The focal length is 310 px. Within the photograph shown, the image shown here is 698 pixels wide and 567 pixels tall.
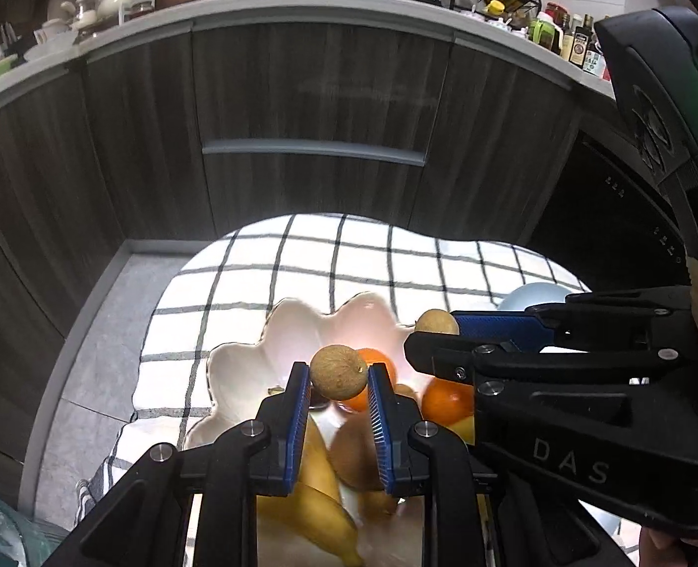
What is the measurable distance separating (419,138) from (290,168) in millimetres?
340

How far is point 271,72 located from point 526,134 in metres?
0.659

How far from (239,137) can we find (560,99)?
0.855m

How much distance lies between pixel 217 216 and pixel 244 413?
0.803m

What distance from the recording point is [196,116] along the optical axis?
616mm

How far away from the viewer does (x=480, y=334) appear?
0.135 metres

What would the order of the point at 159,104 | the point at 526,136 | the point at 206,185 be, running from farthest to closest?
the point at 206,185, the point at 526,136, the point at 159,104

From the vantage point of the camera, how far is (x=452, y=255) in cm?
36.5

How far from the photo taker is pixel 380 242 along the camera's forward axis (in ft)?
1.203

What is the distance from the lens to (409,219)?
87.3cm

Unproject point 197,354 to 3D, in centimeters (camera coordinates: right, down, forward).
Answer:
(-13.0, 6.0, 23.4)

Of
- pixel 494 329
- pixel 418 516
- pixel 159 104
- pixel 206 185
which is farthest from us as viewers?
pixel 206 185

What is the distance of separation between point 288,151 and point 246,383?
666mm

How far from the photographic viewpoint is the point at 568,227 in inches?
26.06

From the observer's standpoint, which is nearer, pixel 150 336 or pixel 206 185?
pixel 150 336

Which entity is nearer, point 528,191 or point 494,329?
point 494,329

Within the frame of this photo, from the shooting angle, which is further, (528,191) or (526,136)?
(528,191)

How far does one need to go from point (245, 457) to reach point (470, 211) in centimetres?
90.6

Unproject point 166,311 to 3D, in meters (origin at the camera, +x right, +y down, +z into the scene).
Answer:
(-0.178, 0.026, 0.259)

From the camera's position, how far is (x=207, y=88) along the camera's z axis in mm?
566

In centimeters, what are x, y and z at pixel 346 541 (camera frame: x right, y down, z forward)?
(0.0, 13.5, 11.7)

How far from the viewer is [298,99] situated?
615 mm

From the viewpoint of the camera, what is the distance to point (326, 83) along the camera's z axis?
588mm
